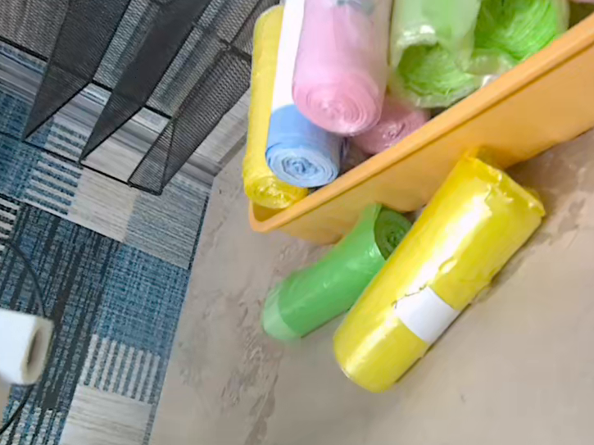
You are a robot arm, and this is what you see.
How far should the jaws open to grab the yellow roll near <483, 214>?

The yellow roll near <483, 214>: about 4.8 centimeters.

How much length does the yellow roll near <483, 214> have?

That's around 13.6 centimeters.

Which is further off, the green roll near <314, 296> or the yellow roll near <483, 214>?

the green roll

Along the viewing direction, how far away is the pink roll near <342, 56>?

Its depth is about 28.5 centimeters.

